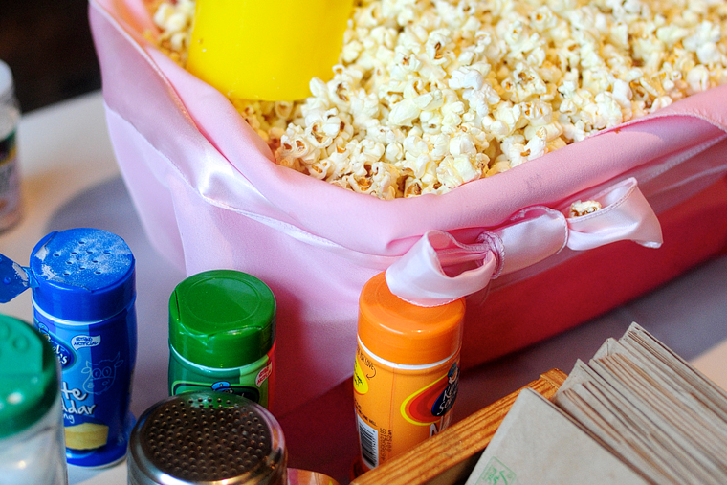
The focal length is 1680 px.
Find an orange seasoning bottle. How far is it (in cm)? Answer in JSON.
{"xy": [403, 369], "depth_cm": 81.4}
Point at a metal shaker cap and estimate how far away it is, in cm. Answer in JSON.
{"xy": [207, 457], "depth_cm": 75.6}
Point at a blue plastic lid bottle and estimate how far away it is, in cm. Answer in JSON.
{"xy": [89, 337], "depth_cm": 83.9}
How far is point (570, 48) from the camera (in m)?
0.972
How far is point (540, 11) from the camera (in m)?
0.987
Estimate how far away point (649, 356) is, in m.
0.785
